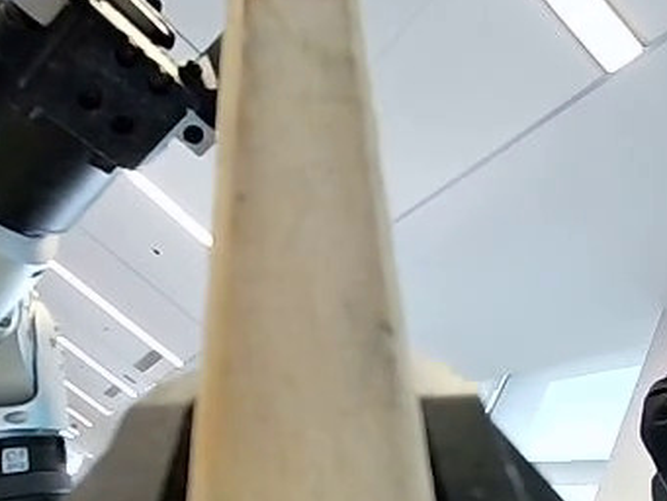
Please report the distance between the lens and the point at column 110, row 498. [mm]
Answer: 60 mm or so.
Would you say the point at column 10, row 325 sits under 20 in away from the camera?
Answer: yes
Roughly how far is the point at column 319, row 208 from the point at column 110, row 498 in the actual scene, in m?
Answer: Approximately 0.043 m.
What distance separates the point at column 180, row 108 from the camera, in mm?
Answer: 192 mm, roughly.
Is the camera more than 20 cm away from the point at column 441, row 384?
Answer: no
